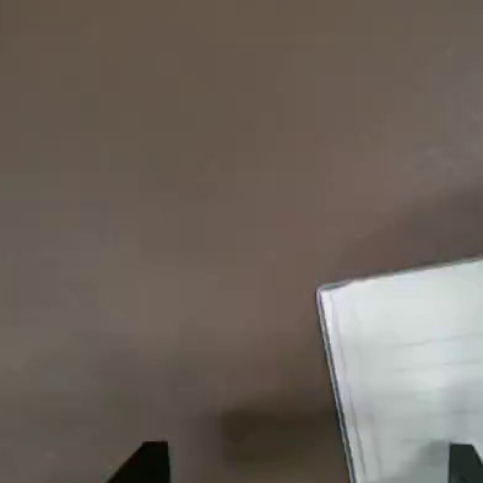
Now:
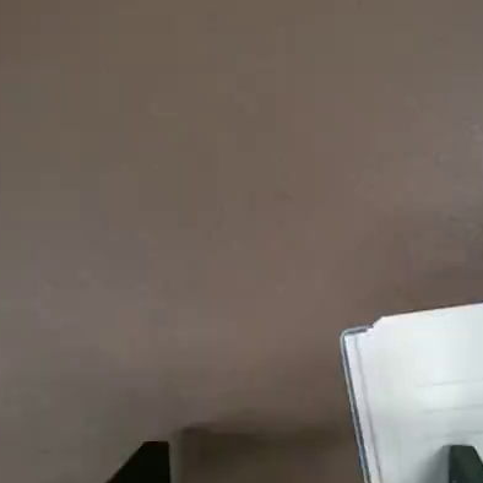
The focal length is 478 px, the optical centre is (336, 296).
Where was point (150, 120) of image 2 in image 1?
[138, 89]
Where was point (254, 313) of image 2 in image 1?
[237, 271]
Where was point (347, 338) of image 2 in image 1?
[323, 296]
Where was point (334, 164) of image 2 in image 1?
[311, 131]
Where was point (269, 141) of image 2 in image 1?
[250, 109]
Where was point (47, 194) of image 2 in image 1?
[41, 160]
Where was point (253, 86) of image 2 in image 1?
[235, 56]
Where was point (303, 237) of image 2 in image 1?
[283, 200]
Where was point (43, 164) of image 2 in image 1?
[37, 132]
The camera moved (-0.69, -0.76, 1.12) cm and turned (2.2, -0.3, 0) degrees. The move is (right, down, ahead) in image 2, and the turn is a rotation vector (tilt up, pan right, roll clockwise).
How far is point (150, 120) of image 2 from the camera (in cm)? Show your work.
Same point in image 1: (138, 89)
Lens distortion: small
Corrected for the turn = (138, 89) rotated by (-2.2, 0.3, 0) degrees = (144, 111)
Disparity in y = 111 − 120 = -9 px, too small to triangulate
Estimated depth ≈ 15.6 cm
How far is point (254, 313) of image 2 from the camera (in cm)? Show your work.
Same point in image 1: (237, 271)
Lens distortion: small
Corrected for the turn = (237, 271) rotated by (-2.2, 0.3, 0) degrees = (240, 289)
Disparity in y = 289 − 313 = -24 px
Pixels from centre = 289 − 296 = -7 px
Depth = (focal length × move down − pixels from centre × move ahead) / disparity = (478 × (-0.76) − (-7) × 1.12) / (-24) = (-363.28 − (-7.84)) / (-24) = -355.44 / (-24) = 14.8 cm
